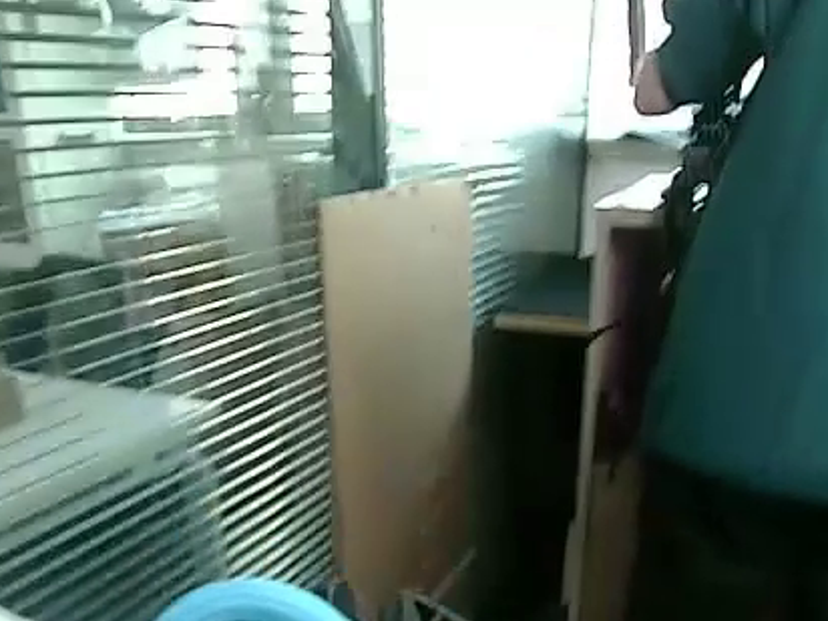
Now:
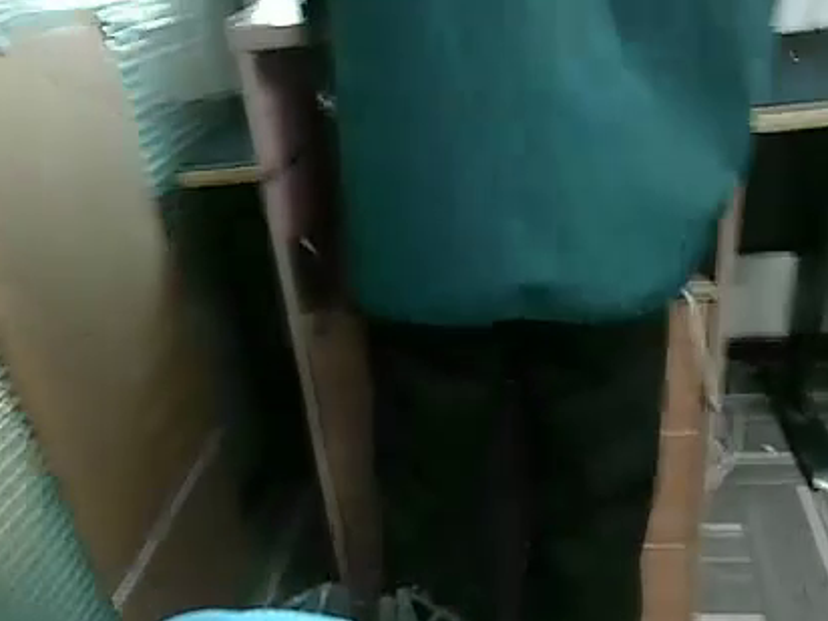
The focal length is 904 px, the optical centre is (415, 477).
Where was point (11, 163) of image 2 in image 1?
[380, 289]
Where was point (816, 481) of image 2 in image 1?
out of view
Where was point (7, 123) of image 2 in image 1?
[386, 257]
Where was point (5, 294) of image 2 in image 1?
[348, 398]
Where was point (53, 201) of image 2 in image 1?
[401, 325]
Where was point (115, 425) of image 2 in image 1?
[395, 523]
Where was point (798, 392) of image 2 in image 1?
out of view
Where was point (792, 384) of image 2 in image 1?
out of view
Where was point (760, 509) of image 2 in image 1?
out of view
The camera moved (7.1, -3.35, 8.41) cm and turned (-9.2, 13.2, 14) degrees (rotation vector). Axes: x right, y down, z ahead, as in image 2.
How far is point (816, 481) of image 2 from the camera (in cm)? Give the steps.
Same point in image 1: out of view, so can't triangulate
Depth ≈ 179.9 cm
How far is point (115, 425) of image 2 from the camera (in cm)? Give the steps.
Same point in image 1: (395, 523)
Lens distortion: small
Without the rotation = (395, 523) rotated by (9.2, -13.2, -14) degrees = (177, 407)
Parallax in x = 177 - 115 = 62 px
Pixels from centre = 177 - 415 = -238 px
Depth = (focal length · move right - pixels from centre · move ahead) / parallax = (904 · 7.1 - (-238) · 8.41) / 62 = (6418.4 - (-2001.58)) / 62 = 8419.98 / 62 = 135.8 cm
